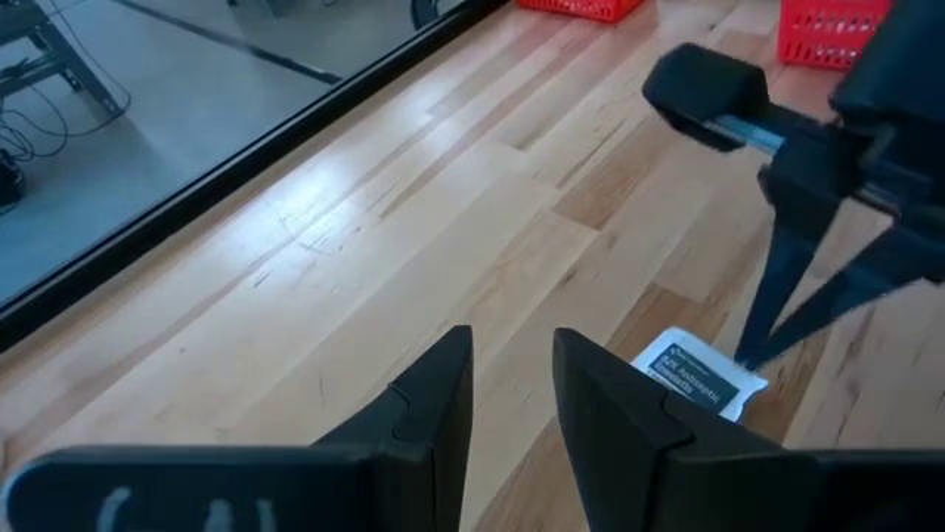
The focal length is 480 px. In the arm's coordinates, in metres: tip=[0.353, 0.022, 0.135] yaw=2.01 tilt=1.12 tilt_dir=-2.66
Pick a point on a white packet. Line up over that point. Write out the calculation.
White packet: pixel (681, 361)
Spot straight below the gripper: (529, 528)
Error right in the picture ≈ 0.069 m
Error up in the picture ≈ 0.054 m
Picture right, in the arm's axes = (cos(yaw), sin(yaw)) = (cos(2.01), sin(2.01)) = (-0.425, 0.905)
Picture up, in the arm's axes = (-sin(yaw), cos(yaw)) = (-0.905, -0.425)
Move = error right × picture right + error up × picture up = 0.069 × (-0.425, 0.905) + 0.054 × (-0.905, -0.425) = (-0.078, 0.039) m
New position = tip + move = (0.353, 0.022) + (-0.078, 0.039) = (0.275, 0.061) m
Distance to move = √((-0.078)² + 0.039²) = 0.087 m
Already lined up (within 0.02 m)? 0.087 ≥ 0.02, so no
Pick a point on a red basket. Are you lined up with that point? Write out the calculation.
Red basket: pixel (829, 27)
Spot straight below the gripper: (529, 528)
Error right in the picture ≈ 0.253 m
Error up in the picture ≈ 0.322 m
Picture right, in the arm's axes = (cos(yaw), sin(yaw)) = (cos(2.01), sin(2.01)) = (-0.425, 0.905)
Picture up, in the arm's axes = (-sin(yaw), cos(yaw)) = (-0.905, -0.425)
Move = error right × picture right + error up × picture up = 0.253 × (-0.425, 0.905) + 0.322 × (-0.905, -0.425) = (-0.399, 0.092) m
New position = tip + move = (0.353, 0.022) + (-0.399, 0.092) = (-0.046, 0.114) m
Distance to move = √((-0.399)² + 0.092²) = 0.409 m
Lined up (within 0.02 m)? 0.409 ≥ 0.02, so no
